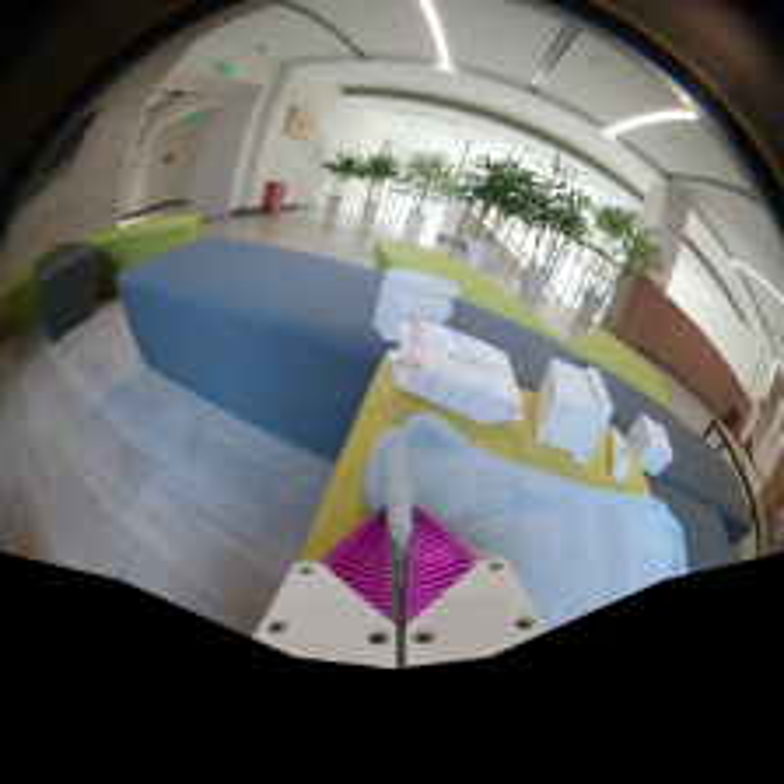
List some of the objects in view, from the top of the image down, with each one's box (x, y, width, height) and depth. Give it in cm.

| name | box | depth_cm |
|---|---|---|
| potted green plant | [322, 150, 38, 67] | 506.6 |
| potted green plant | [399, 154, 53, 84] | 482.6 |
| potted green plant | [357, 154, 42, 77] | 501.2 |
| potted green plant | [458, 158, 74, 112] | 304.2 |
| potted green plant | [522, 158, 70, 140] | 298.9 |
| red fire extinguisher box | [262, 182, 25, 32] | 403.9 |
| potted green plant | [578, 206, 80, 116] | 291.6 |
| green upholstered bench | [374, 242, 190, 104] | 103.9 |
| white tissue pack | [388, 318, 137, 106] | 30.9 |
| green upholstered bench | [570, 329, 98, 77] | 102.2 |
| white box | [536, 360, 76, 102] | 28.0 |

